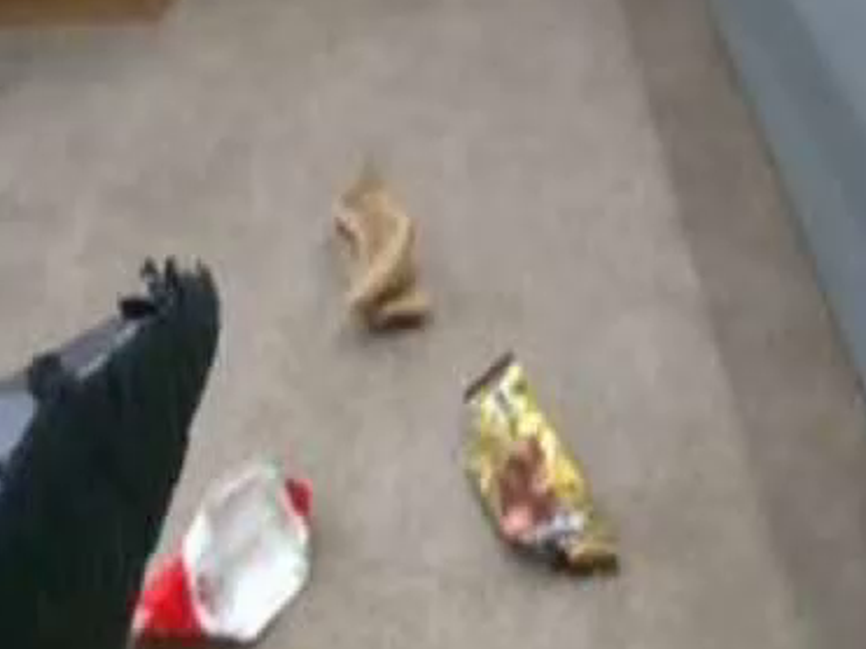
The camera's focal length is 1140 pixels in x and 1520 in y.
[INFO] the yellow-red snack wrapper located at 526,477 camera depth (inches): 34.0
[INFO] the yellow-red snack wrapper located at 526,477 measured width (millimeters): 72
